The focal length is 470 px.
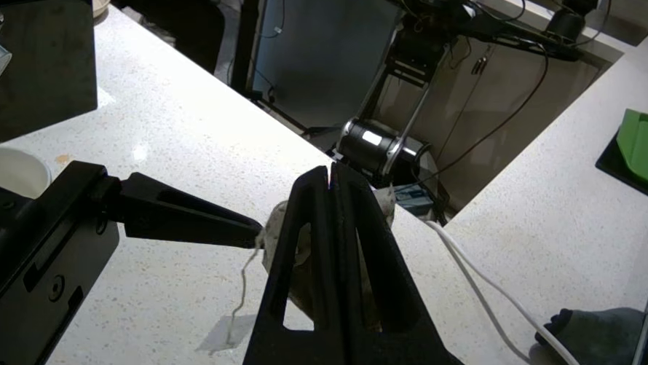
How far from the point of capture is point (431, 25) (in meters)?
1.326

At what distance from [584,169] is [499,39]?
67.0cm

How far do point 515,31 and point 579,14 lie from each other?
6.13 inches

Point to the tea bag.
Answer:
(274, 229)

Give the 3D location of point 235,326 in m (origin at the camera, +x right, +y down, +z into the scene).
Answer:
(-0.080, 0.129, 0.413)

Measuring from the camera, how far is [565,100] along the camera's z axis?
140.1cm

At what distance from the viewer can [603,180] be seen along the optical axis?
31.07 inches

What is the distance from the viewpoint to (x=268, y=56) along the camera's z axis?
2095mm

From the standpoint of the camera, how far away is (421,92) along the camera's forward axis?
5.016 ft

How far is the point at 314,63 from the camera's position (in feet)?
6.398

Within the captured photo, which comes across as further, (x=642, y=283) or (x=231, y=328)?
(x=642, y=283)

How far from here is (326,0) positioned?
1795mm

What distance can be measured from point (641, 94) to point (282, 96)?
1.380m

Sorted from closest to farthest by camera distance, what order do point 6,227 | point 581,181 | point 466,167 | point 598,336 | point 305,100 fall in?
1. point 6,227
2. point 598,336
3. point 581,181
4. point 466,167
5. point 305,100

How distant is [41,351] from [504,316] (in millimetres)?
458

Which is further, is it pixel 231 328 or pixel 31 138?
pixel 31 138

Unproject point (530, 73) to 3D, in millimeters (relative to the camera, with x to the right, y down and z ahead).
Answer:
(603, -320, 1437)

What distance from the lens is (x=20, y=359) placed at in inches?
6.10
